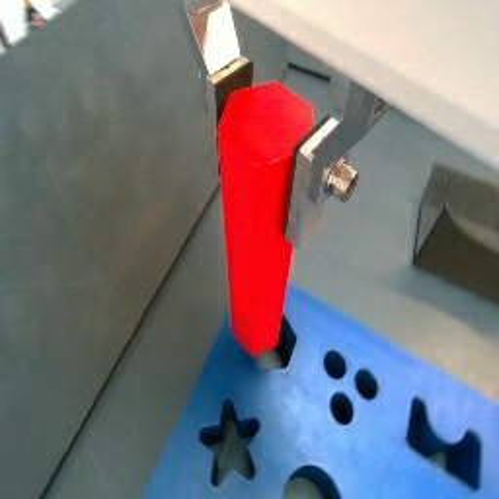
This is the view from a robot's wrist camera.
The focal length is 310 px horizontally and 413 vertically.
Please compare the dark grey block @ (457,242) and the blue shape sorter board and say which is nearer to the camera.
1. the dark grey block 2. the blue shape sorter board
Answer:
2
